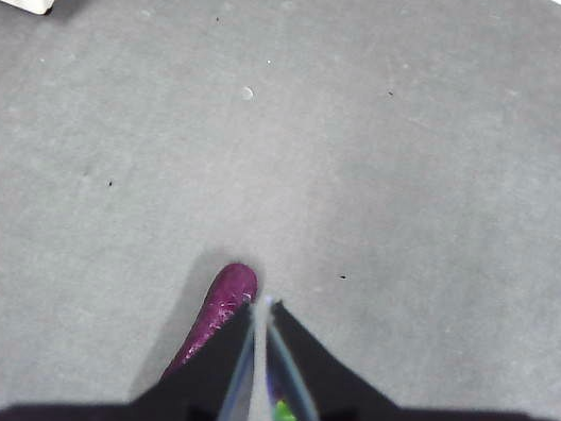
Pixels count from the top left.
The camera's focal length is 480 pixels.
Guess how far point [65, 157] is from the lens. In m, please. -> 0.459
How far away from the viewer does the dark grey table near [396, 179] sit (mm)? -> 557
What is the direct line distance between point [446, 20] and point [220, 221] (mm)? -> 438
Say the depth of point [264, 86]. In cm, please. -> 55.2
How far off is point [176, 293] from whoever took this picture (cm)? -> 44.4
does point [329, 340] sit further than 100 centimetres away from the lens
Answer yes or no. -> no
